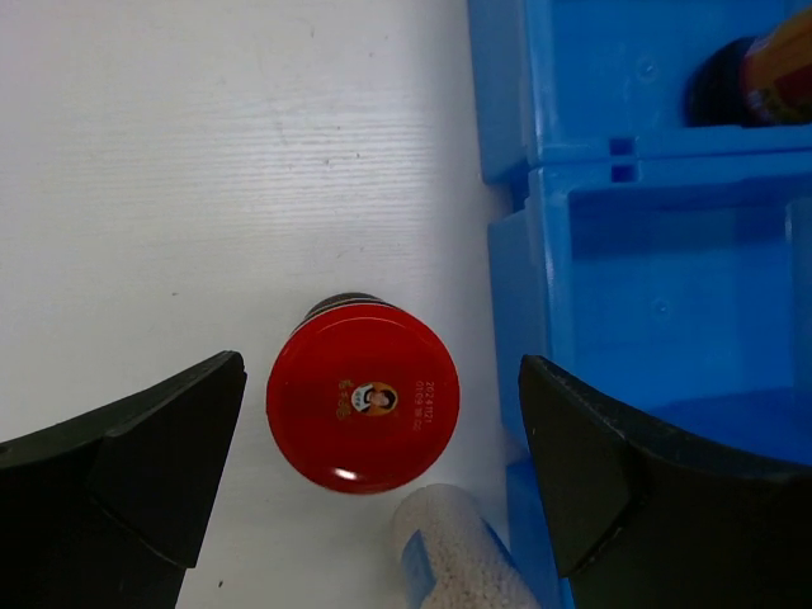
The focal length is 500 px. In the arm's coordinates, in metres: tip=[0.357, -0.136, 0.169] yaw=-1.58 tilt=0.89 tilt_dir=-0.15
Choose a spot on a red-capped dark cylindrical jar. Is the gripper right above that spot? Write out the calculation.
Red-capped dark cylindrical jar: pixel (362, 400)
Where the gripper would land: (372, 359)
Gap right in the image ≈ -0.004 m
Gap up in the image ≈ -0.014 m
Image right, in the arm's axes = (cos(yaw), sin(yaw)) = (cos(-1.58), sin(-1.58)) = (-0.009, -1.000)
Image up, in the arm's axes = (-sin(yaw), cos(yaw)) = (1.000, -0.009)
Move = gap right × image right + gap up × image up = -0.004 × (-0.009, -1.000) + (-0.014) × (1.000, -0.009) = (-0.014, 0.004) m
Goal = tip + move = (0.357, -0.136) + (-0.014, 0.004) = (0.343, -0.132) m
Distance to move = √((-0.014)² + 0.004²) = 0.015 m
Lined up (within 0.02 m)? 0.015 < 0.02, so yes
